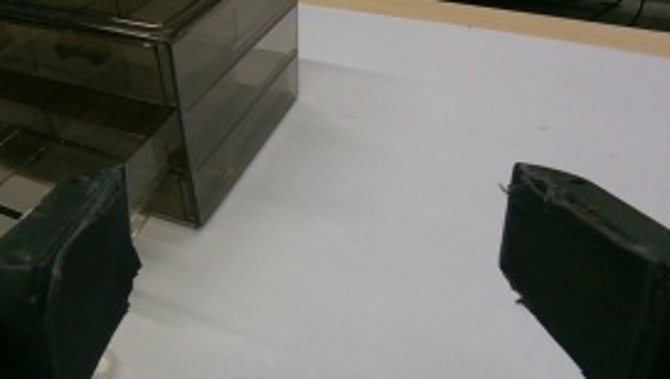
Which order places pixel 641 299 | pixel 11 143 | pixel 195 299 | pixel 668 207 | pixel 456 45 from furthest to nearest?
pixel 456 45 > pixel 668 207 > pixel 11 143 > pixel 195 299 > pixel 641 299

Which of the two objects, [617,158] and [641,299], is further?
[617,158]

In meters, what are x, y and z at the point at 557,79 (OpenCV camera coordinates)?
(0.150, -0.075, 0.381)

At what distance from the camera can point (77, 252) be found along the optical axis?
0.070 metres

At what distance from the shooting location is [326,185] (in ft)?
0.962

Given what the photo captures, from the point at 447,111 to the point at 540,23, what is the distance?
0.680 ft

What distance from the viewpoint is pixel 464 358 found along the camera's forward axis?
0.727ft

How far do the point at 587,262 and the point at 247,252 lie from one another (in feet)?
0.624

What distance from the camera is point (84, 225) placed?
72 mm

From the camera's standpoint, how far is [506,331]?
9.15 inches

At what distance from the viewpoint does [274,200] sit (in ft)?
0.927

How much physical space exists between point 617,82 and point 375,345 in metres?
0.271

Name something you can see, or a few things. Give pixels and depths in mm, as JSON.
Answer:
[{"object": "box", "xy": [82, 40], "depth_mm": 209}]

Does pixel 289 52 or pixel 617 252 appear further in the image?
pixel 289 52

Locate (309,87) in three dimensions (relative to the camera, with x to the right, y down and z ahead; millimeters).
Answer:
(-19, -71, 366)

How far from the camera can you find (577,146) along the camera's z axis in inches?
12.91

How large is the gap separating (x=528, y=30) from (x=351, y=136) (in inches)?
9.58

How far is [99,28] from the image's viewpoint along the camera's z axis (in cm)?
20.1
